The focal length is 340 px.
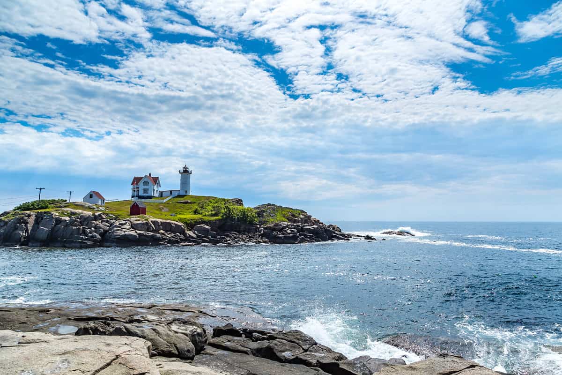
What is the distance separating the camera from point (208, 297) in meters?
36.0

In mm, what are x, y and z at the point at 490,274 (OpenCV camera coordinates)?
(30814, 12842, 50438)

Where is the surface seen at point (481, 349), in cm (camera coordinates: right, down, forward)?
(1319, 1066, 2259)

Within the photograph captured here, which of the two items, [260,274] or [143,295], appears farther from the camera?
[260,274]

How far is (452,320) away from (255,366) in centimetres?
1972

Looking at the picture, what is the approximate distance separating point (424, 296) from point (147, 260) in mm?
47824

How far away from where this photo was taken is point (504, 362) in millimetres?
20734

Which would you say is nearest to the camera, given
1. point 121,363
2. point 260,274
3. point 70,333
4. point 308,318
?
point 121,363

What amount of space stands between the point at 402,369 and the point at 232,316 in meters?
18.0

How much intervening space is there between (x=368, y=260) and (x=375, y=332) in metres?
44.3

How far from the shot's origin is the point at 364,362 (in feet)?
62.8

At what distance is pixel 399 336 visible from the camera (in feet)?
81.5

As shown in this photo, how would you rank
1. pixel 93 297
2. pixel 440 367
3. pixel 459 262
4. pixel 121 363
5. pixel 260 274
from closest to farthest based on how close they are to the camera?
pixel 121 363 < pixel 440 367 < pixel 93 297 < pixel 260 274 < pixel 459 262

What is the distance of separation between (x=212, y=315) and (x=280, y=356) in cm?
1185

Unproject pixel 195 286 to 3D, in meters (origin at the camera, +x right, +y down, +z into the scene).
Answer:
(-10.35, 12.01, 41.78)

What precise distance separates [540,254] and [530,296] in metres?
52.1

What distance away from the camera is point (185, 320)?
80.7ft

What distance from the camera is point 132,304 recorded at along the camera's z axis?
30859 millimetres

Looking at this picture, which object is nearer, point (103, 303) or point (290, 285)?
point (103, 303)

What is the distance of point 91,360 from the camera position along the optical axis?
36.0 ft

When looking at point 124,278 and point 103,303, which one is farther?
point 124,278

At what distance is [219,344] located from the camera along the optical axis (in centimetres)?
2022

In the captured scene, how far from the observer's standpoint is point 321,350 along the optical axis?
20.1 metres
